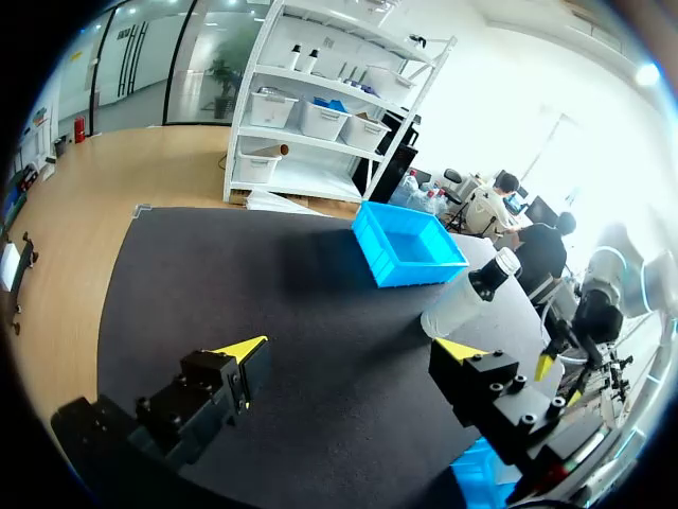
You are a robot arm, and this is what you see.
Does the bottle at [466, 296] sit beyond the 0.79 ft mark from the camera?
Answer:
yes
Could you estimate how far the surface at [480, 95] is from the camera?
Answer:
around 5.1 ft
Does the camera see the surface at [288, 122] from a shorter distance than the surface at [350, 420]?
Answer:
no
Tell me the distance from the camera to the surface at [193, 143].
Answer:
around 5.7 ft
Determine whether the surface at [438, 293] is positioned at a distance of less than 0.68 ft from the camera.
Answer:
no
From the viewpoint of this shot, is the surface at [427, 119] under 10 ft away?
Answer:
yes
